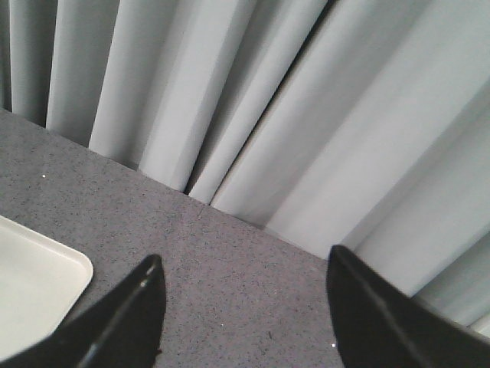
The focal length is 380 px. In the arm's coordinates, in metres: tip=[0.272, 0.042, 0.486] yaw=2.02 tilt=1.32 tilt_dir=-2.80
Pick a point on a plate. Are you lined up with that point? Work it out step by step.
Plate: at (39, 283)
Going straight down, the gripper lands: below the image
Offset right in the image ≈ -0.139 m
Offset up in the image ≈ 0.220 m
Image right, in the arm's axes = (cos(yaw), sin(yaw)) = (cos(2.02), sin(2.02)) = (-0.434, 0.901)
Image up, in the arm's axes = (-sin(yaw), cos(yaw)) = (-0.901, -0.434)
Move = offset right × image right + offset up × image up = -0.139 × (-0.434, 0.901) + 0.220 × (-0.901, -0.434) = (-0.138, -0.221) m
New position = tip + move = (0.272, 0.042) + (-0.138, -0.221) = (0.134, -0.179) m
Distance to move = √((-0.138)² + (-0.221)²) = 0.261 m
Lined up (within 0.02 m)? 0.261 ≥ 0.02, so no
